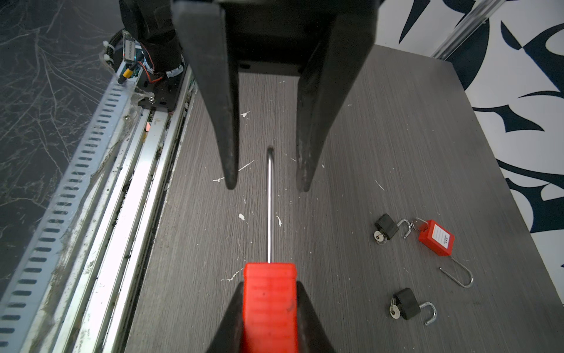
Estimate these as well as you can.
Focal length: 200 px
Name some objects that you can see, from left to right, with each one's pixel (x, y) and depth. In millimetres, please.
black padlock: [384, 225]; 339 mm
small key: [394, 312]; 292 mm
black padlock: [405, 300]; 295 mm

